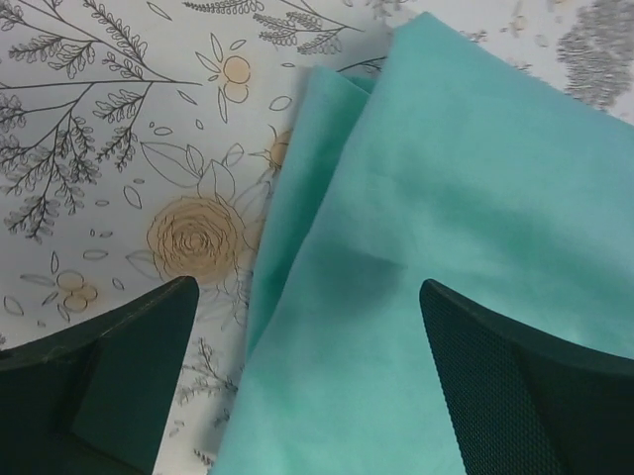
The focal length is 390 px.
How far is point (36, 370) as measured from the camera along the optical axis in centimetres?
6.4

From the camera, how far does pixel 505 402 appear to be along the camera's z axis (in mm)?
83

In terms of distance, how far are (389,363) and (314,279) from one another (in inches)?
2.34

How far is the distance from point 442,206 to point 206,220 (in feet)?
0.330

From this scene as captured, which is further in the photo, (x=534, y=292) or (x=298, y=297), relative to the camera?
(x=534, y=292)

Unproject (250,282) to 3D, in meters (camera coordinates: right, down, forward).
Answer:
(-0.027, 0.019, 0.178)

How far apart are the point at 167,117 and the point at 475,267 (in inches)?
5.81

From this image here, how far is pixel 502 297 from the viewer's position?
188 mm

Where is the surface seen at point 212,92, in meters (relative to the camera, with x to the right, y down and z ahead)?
(-0.038, -0.059, 0.152)

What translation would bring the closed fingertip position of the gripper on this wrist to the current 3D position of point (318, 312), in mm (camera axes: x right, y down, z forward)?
(5, 13, 22)

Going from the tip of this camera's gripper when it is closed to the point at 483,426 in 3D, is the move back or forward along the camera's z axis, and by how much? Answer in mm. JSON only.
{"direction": "back", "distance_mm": 56}

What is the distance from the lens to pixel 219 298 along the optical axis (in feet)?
0.575

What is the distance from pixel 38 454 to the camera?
0.068 metres

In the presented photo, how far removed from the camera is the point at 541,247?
7.07 inches

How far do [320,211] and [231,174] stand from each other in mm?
41

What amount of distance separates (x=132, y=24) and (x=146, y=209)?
0.068 m

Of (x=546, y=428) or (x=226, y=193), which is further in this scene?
(x=226, y=193)

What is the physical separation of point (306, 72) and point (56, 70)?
9.2cm

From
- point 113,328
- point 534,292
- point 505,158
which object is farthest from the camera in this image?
point 534,292

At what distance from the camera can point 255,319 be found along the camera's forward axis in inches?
6.96

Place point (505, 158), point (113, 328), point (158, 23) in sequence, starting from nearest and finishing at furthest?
point (113, 328) < point (158, 23) < point (505, 158)

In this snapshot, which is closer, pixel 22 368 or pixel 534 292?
pixel 22 368

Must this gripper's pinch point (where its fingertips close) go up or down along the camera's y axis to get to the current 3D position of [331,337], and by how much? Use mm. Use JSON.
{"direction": "down", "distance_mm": 26}

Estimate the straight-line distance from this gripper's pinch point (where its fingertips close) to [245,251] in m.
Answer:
0.039

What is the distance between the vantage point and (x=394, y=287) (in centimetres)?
17.3

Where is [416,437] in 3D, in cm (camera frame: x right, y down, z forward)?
(5.6, 10.3, 20.2)

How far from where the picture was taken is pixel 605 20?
7.88 inches
